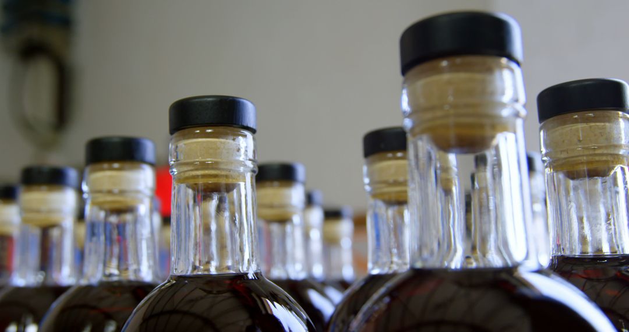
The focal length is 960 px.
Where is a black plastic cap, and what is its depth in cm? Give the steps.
Location: (461, 38)
Endpoints: (399, 44), (520, 31)
Span in the image = √((520 - 399)² + (44 - 31)²) = 122 px
Physical span ≈ 3.2 cm
Distance from the camera = focal length × physical span / span in the image = 960 × 3.2 / 122 = 25.2 cm
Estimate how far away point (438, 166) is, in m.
0.27
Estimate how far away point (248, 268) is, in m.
0.33
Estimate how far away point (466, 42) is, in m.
0.25
